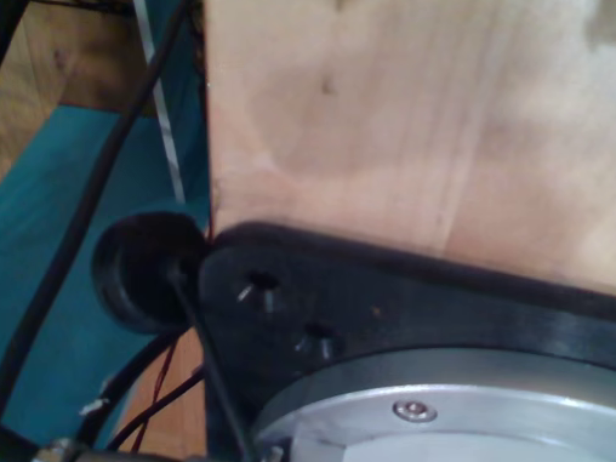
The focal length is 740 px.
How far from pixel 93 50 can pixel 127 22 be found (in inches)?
3.80

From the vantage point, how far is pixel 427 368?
142 millimetres

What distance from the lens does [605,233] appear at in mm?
123

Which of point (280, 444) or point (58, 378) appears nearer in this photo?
point (280, 444)

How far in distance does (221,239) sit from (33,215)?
3.908 ft

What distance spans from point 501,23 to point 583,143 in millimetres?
24

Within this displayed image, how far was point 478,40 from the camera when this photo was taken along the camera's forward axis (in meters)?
0.104

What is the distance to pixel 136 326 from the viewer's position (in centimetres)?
15.0

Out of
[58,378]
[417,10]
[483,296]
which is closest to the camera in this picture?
[417,10]

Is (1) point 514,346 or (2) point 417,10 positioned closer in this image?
(2) point 417,10

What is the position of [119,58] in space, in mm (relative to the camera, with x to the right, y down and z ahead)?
(-317, -289, 1266)

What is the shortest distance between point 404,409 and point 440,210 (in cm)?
4.3

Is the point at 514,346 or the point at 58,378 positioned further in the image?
the point at 58,378

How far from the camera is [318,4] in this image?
0.105 metres

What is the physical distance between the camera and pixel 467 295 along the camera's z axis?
0.437 feet

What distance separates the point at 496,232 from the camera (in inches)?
5.04

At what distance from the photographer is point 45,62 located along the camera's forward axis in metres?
1.308

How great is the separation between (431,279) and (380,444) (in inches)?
1.53

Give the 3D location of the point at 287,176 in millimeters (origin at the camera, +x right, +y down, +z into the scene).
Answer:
(-3, -9, 129)

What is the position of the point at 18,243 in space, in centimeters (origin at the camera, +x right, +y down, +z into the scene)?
(-46.9, 2.0, 121.3)

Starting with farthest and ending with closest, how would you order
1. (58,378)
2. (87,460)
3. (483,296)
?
(58,378), (87,460), (483,296)

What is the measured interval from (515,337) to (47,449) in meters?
0.105

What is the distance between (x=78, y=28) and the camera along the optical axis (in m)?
1.238
